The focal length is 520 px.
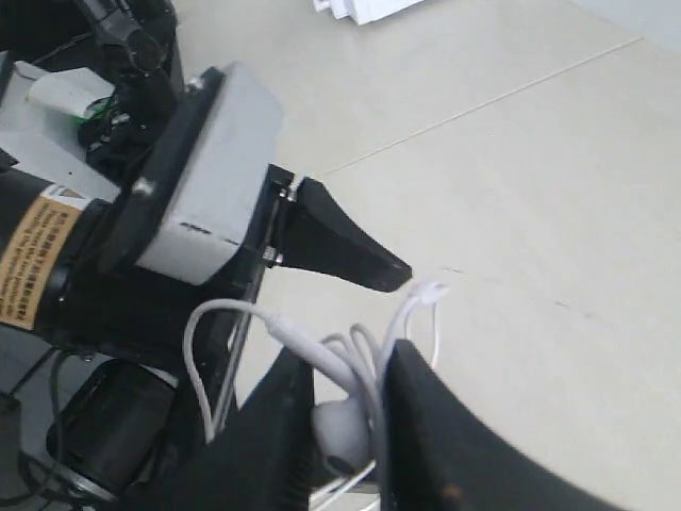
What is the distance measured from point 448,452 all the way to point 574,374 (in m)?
0.47

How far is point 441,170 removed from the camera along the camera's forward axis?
2.389 feet

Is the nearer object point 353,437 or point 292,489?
point 292,489

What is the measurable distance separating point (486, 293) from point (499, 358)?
7.9 centimetres

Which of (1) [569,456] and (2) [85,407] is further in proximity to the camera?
(1) [569,456]

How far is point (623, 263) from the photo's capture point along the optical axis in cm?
54.9

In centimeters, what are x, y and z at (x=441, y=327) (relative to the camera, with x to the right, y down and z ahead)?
(10.9, 9.9, 56.1)

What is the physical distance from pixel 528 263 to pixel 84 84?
110.3cm

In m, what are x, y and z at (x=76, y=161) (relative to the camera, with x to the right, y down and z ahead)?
(-0.630, -0.176, 1.268)

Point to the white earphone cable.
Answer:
(308, 346)

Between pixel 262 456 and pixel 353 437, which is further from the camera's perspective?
pixel 353 437

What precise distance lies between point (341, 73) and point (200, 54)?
0.45 m

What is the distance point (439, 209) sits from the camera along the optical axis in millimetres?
679

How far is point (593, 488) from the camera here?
16.52 inches

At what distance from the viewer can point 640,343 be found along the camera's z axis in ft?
1.60

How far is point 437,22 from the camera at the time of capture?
102.4cm

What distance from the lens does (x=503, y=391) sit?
49.4cm

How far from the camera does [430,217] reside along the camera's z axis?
673 mm
